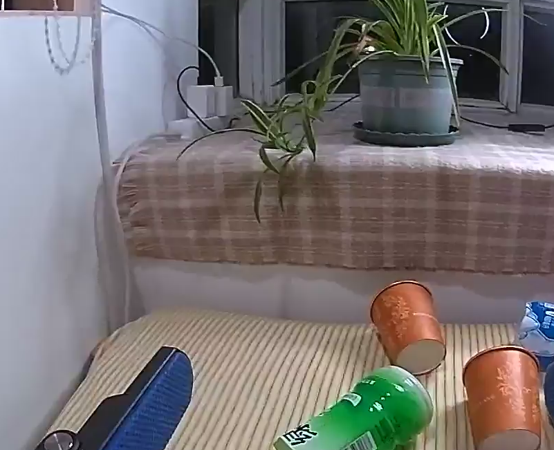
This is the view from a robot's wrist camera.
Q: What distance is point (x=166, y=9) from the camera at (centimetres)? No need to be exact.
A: about 62 cm
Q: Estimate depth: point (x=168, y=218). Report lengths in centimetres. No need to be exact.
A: about 53 cm
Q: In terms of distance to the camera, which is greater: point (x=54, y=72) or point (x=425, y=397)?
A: point (x=54, y=72)
